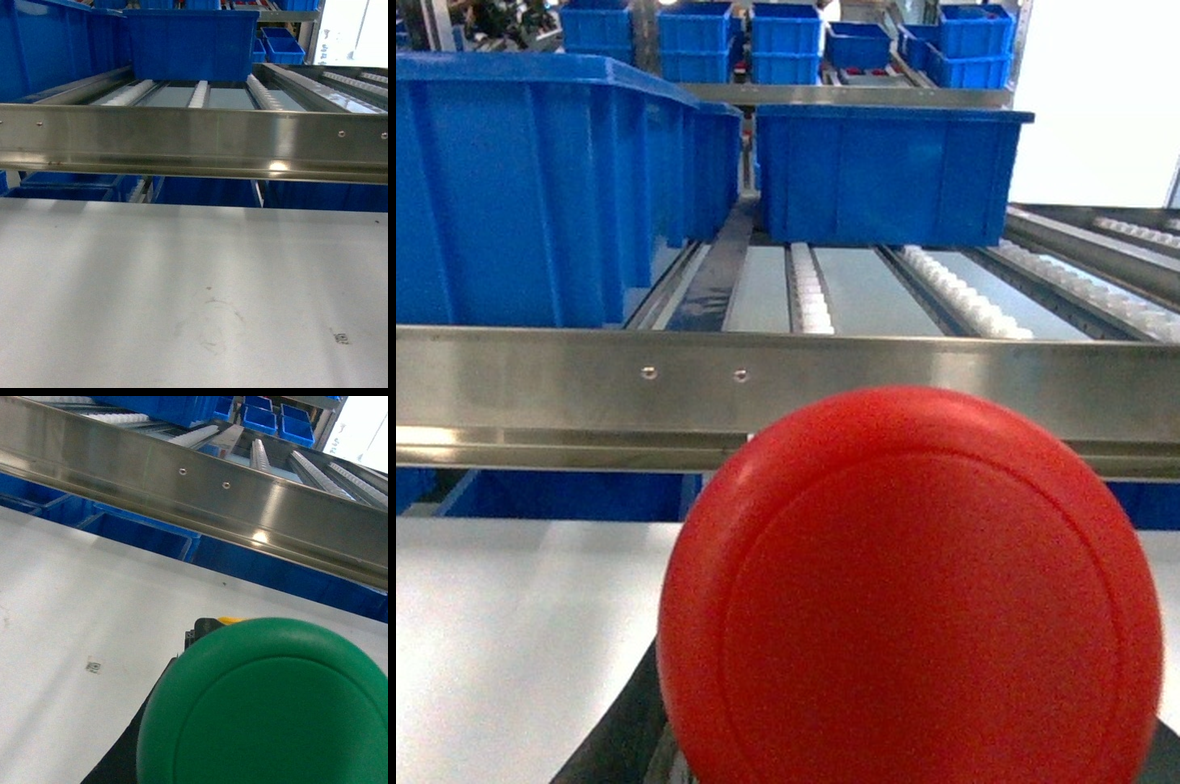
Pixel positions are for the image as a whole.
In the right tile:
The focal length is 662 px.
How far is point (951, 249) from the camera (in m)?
0.93
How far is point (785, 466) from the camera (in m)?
0.06
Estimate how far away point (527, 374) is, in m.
0.41
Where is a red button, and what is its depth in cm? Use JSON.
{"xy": [908, 590], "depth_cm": 6.1}
